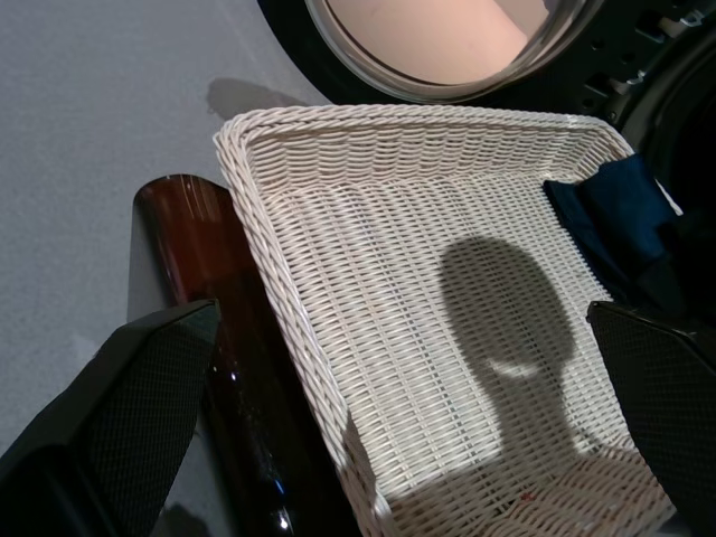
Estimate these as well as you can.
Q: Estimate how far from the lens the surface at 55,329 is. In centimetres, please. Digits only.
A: 56.3
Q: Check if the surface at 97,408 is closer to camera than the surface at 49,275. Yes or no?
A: Yes
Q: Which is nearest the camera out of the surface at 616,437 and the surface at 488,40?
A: surface at 616,437
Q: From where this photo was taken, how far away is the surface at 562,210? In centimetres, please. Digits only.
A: 45.7
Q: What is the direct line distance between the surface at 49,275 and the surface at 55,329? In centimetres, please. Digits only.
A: 7.8
